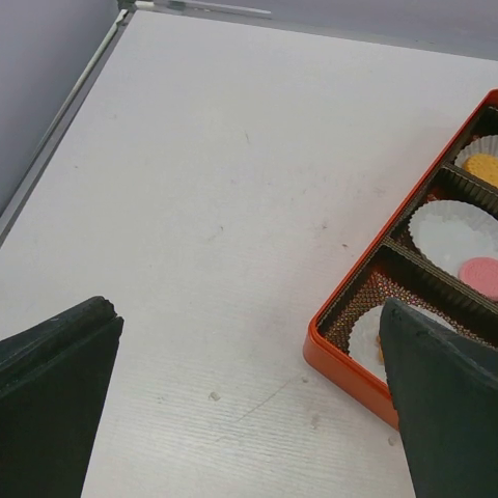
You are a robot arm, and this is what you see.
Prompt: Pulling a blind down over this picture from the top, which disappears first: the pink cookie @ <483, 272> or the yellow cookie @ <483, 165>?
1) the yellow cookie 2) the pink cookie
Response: 1

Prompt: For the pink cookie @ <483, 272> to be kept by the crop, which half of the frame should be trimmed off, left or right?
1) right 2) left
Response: 2

